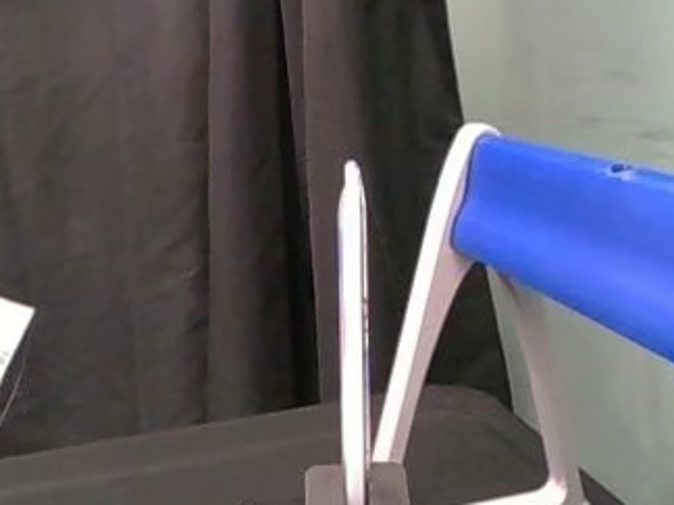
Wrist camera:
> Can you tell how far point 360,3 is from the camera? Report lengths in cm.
87.4cm.
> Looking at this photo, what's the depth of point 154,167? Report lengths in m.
1.119m.
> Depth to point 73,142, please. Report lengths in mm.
1156mm.
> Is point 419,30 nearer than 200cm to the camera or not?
Yes.
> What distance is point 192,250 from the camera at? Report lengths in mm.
1112mm.
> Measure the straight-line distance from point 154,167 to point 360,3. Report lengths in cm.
40.0cm.
